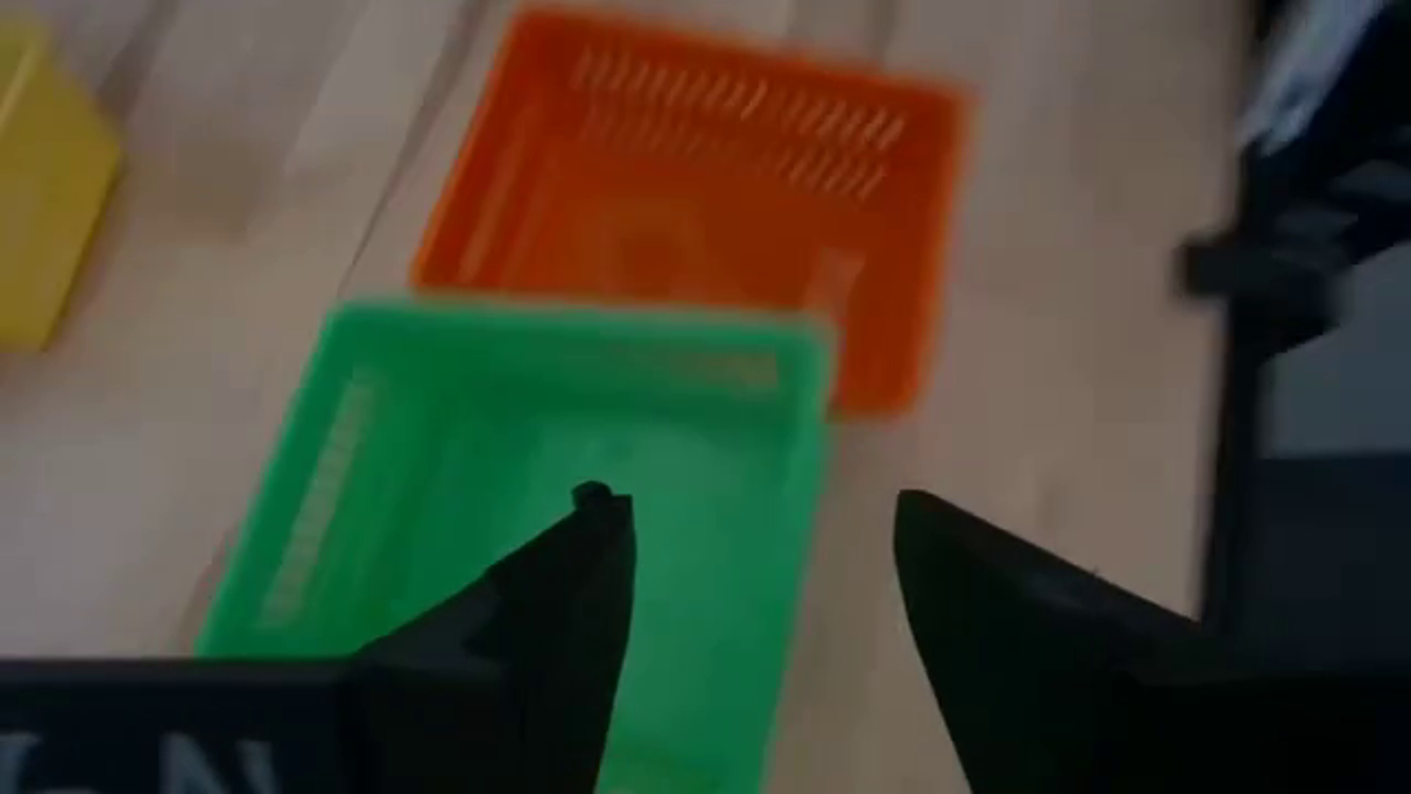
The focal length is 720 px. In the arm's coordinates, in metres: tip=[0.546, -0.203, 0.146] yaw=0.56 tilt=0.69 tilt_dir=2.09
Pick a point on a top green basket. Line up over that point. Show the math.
Top green basket: at (530, 473)
Spot straight below the gripper: (727, 599)
Offset right in the image ≈ -0.068 m
Offset up in the image ≈ 0.042 m
Image right, in the arm's axes = (cos(yaw), sin(yaw)) = (cos(0.56), sin(0.56)) = (0.847, 0.531)
Image up, in the arm's axes = (-sin(yaw), cos(yaw)) = (-0.531, 0.847)
Move = offset right × image right + offset up × image up = -0.068 × (0.847, 0.531) + 0.042 × (-0.531, 0.847) = (-0.080, -0.001) m
Target = tip + move = (0.546, -0.203) + (-0.080, -0.001) = (0.466, -0.204) m
Distance to move = √((-0.080)² + (-0.001)²) = 0.080 m
Lined up before the move (within 0.02 m)? 0.080 ≥ 0.02, so no
